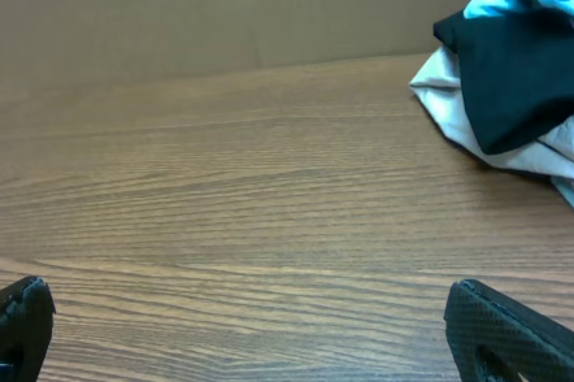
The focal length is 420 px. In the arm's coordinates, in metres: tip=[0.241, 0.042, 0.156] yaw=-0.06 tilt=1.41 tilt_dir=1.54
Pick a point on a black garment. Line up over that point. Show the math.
Black garment: pixel (539, 78)
Going straight down, the gripper lands: below the image
Gap right in the image ≈ 0.189 m
Gap up in the image ≈ 0.207 m
Image right, in the arm's axes = (cos(yaw), sin(yaw)) = (cos(-0.06), sin(-0.06)) = (0.998, -0.060)
Image up, in the arm's axes = (-sin(yaw), cos(yaw)) = (0.060, 0.998)
Move = gap right · image right + gap up · image up = 0.189 · (0.998, -0.060) + 0.207 · (0.060, 0.998) = (0.201, 0.195) m
New position = tip + move = (0.241, 0.042) + (0.201, 0.195) = (0.442, 0.237) m
Distance to move = √(0.201² + 0.195²) = 0.280 m
Lined up before moving (within 0.02 m)? 0.280 ≥ 0.02, so no
